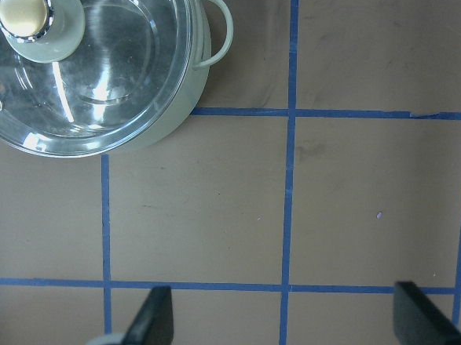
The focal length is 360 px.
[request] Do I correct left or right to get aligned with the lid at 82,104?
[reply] The answer is left.
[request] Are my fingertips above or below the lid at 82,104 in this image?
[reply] In the image, the fingertips are below the lid at 82,104.
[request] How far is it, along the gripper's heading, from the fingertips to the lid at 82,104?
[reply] 23.5 centimeters or so.
